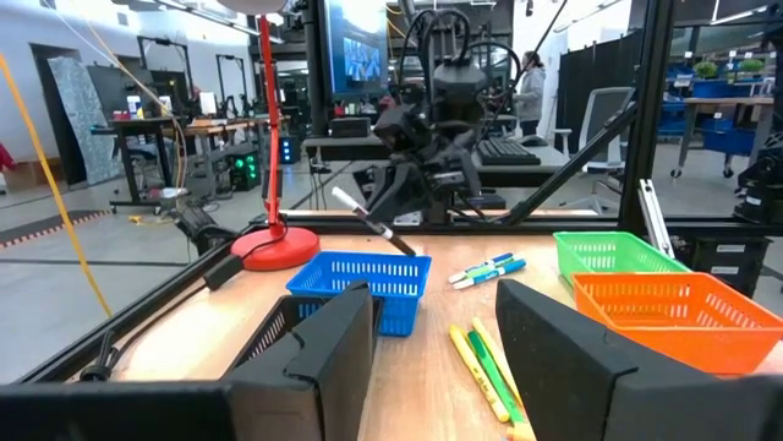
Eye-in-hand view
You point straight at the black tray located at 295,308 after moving 0.12 meters to the left and 0.17 meters down.
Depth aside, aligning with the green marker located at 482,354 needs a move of 0.08 meters to the right and 0.20 meters down.
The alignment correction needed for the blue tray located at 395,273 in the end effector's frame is 0.01 meters to the left and 0.18 meters down.
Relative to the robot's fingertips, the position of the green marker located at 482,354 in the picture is lower.
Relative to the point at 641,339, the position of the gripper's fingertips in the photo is higher.
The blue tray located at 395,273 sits 0.41 meters from the gripper's fingertips.
